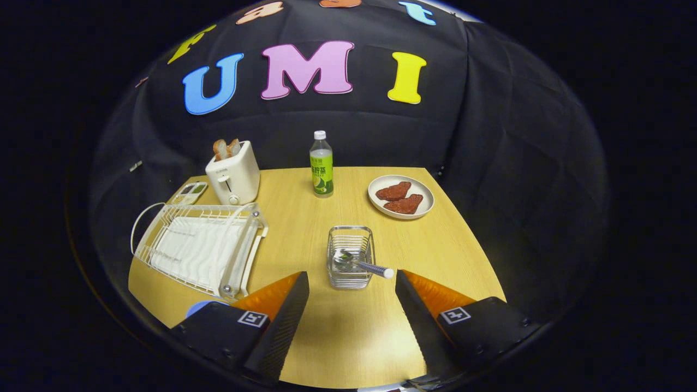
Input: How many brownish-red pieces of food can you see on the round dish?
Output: Two pieces.
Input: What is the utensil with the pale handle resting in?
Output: A small wire basket.
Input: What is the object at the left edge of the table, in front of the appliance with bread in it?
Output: It is a white wire dish rack.
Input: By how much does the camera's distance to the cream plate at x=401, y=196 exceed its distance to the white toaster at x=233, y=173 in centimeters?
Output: about 10.1 centimetres
